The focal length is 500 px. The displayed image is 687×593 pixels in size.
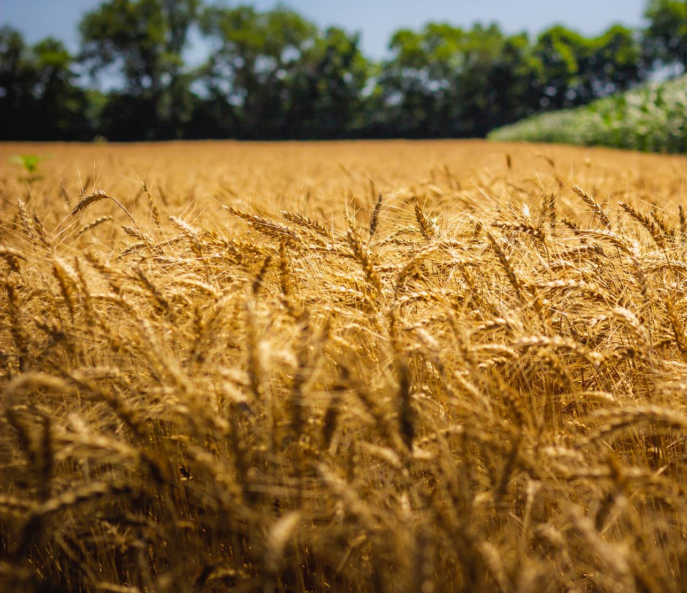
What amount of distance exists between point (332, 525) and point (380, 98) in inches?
1948

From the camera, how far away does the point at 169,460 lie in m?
1.13

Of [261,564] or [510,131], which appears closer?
[261,564]

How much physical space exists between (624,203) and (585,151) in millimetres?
10984

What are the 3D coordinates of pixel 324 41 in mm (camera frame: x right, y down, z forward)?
(-1706, -22870, 44594)

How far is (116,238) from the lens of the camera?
1562 millimetres

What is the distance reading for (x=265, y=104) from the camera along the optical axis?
141 ft

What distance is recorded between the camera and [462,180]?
355cm

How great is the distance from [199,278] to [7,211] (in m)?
1.69

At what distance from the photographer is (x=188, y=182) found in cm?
454

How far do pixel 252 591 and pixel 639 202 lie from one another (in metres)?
2.36

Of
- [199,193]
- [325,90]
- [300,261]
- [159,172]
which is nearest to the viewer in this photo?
[300,261]

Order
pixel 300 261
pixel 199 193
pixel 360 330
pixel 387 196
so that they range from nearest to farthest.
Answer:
pixel 360 330
pixel 300 261
pixel 387 196
pixel 199 193

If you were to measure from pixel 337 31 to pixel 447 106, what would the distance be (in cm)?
1193

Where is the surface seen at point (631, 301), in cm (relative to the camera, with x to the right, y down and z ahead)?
(75, 1, 129)

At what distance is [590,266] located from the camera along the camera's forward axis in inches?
58.1

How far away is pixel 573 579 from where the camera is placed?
106 centimetres

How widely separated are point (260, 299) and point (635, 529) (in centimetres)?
92

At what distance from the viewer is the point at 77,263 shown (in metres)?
1.13

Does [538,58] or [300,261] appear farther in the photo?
[538,58]

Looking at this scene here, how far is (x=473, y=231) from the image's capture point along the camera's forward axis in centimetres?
166

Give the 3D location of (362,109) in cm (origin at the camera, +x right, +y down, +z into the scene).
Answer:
(173, -1703, 4528)

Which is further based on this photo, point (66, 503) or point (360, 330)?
point (360, 330)
